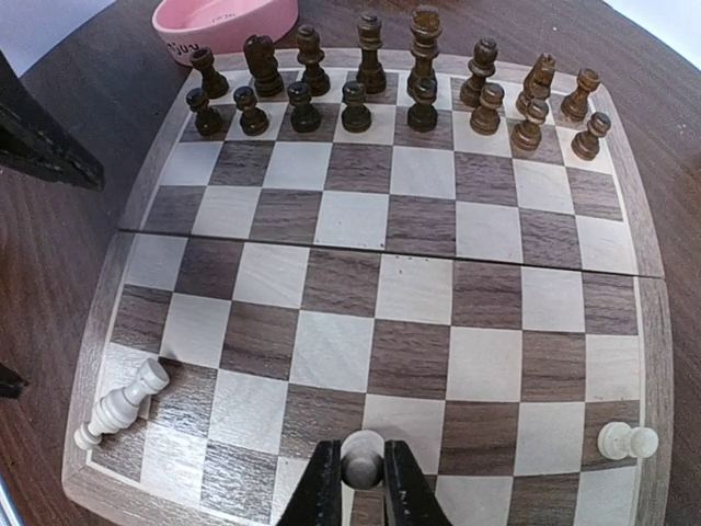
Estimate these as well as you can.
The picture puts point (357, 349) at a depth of 5.6 inches.
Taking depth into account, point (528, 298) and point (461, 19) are 10.0 inches apart.
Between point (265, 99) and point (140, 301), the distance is 5.2 inches.
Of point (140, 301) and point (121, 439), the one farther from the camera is point (140, 301).
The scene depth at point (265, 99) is 7.9 inches.
